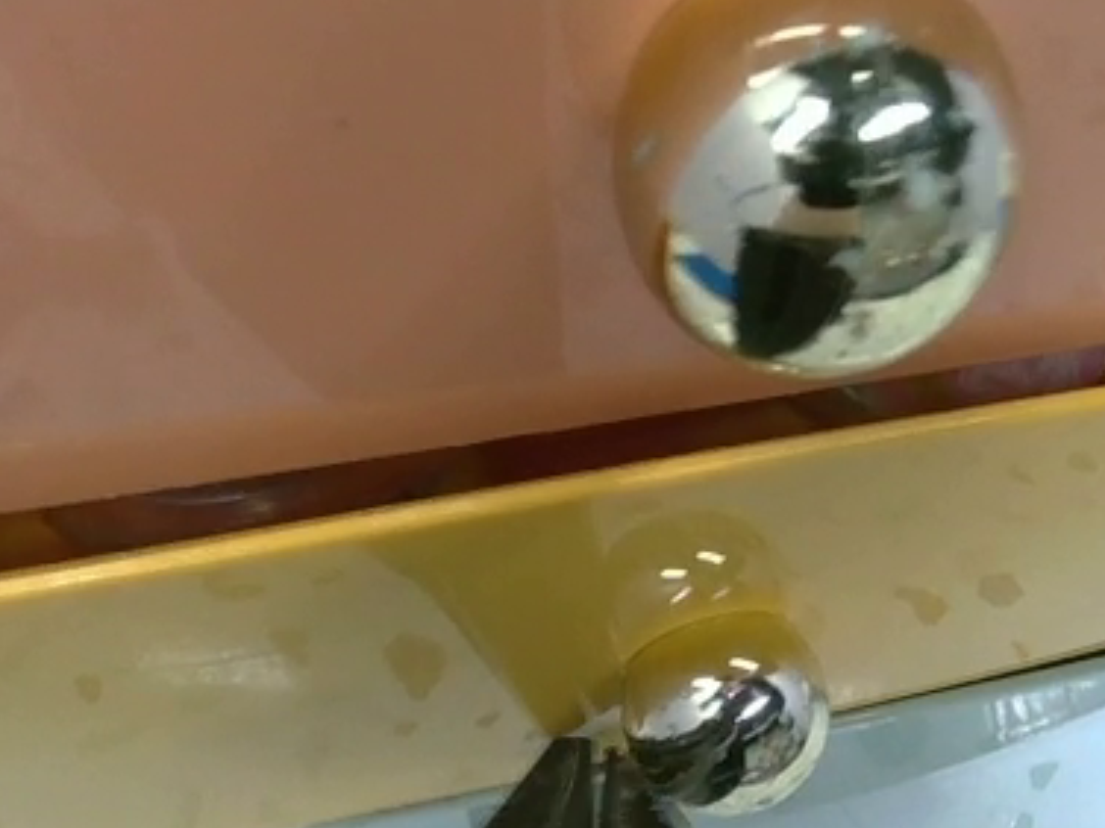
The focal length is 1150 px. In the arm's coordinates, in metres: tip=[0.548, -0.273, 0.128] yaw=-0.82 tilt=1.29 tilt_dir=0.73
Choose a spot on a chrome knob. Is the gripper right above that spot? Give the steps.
Chrome knob: pixel (724, 700)
Where the gripper would land: (599, 773)
Offset right in the picture ~ 0.012 m
Offset up in the picture ~ -0.002 m
Picture right, in the arm's axes = (cos(yaw), sin(yaw)) = (cos(-0.82), sin(-0.82)) = (0.682, -0.731)
Picture up, in the arm's axes = (-sin(yaw), cos(yaw)) = (0.731, 0.682)
Move = offset right * picture right + offset up * picture up = 0.012 * (0.682, -0.731) + (-0.002) * (0.731, 0.682) = (0.007, -0.010) m
Target = tip + move = (0.548, -0.273) + (0.007, -0.010) = (0.555, -0.283) m
Length of the move = sqrt(0.007**2 + (-0.010)**2) = 0.012 m
Lined up (within 0.02 m)? 0.012 < 0.02, so yes
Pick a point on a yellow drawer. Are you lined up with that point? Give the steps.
Yellow drawer: pixel (39, 723)
Where the gripper would land: (599, 773)
Offset right in the picture ~ -0.053 m
Offset up in the picture ~ -0.008 m (as if seen from straight overhead; perspective puts the point's pixel above the landing spot)
Picture right, in the arm's axes = (cos(yaw), sin(yaw)) = (cos(-0.82), sin(-0.82)) = (0.682, -0.731)
Picture up, in the arm's axes = (-sin(yaw), cos(yaw)) = (0.731, 0.682)
Move = offset right * picture right + offset up * picture up = -0.053 * (0.682, -0.731) + (-0.008) * (0.731, 0.682) = (-0.042, 0.033) m
Target = tip + move = (0.548, -0.273) + (-0.042, 0.033) = (0.506, -0.240) m
Length of the move = sqrt((-0.042)**2 + 0.033**2) = 0.053 m
Lined up (within 0.02 m)? 0.053 >= 0.02, so no
